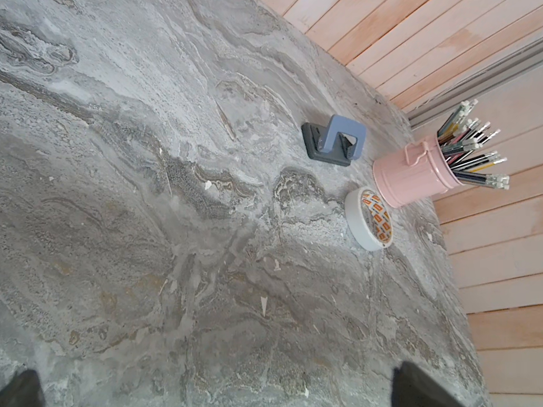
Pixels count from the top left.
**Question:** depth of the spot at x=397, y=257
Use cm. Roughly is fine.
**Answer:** 62 cm

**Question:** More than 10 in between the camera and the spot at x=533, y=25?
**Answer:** Yes

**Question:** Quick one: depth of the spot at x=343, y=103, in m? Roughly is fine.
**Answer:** 0.68 m

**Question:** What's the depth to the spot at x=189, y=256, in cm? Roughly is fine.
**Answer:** 33 cm

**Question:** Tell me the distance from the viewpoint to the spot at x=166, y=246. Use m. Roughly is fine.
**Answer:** 0.31 m

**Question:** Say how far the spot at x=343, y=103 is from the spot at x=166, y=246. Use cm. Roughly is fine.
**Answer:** 48 cm

